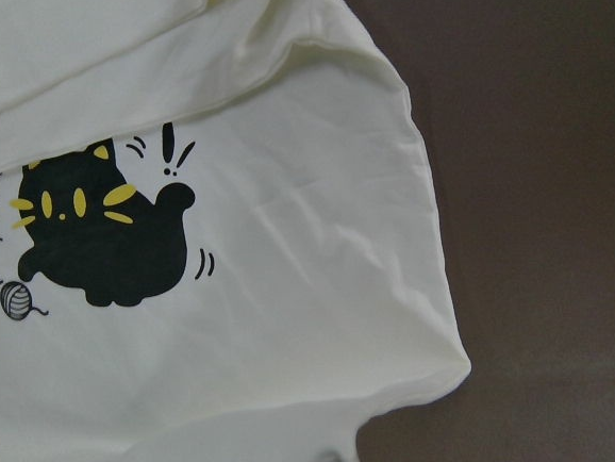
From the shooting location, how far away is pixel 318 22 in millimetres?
293

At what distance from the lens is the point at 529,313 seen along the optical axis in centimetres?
28.0

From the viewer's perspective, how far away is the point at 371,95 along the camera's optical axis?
290 mm

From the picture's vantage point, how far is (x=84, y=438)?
373mm

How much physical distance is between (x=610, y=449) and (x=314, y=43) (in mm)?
289

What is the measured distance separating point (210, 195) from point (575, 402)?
0.252 m

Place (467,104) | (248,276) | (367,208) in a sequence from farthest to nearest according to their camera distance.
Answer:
(248,276), (367,208), (467,104)

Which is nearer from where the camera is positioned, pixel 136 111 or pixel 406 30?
pixel 406 30

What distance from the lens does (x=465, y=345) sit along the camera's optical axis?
11.46 inches

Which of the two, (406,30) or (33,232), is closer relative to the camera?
(406,30)

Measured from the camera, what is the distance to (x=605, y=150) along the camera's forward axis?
0.854 ft

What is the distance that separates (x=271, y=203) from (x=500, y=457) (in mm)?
206

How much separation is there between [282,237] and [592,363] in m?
0.193

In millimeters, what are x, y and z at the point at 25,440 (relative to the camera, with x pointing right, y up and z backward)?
(-225, -167, -391)

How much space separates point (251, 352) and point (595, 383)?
0.204m

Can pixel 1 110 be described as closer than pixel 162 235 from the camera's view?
No

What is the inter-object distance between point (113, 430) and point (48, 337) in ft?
0.284

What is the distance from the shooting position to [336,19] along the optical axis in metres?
0.290

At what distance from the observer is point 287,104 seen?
0.305 meters

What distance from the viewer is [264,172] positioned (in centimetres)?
31.4

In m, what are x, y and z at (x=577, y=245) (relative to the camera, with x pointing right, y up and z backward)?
(0.148, -0.008, -0.269)

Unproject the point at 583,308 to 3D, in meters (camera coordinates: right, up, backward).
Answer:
(0.153, -0.043, -0.272)

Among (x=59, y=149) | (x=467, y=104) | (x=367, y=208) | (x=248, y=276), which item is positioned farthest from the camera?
(x=59, y=149)
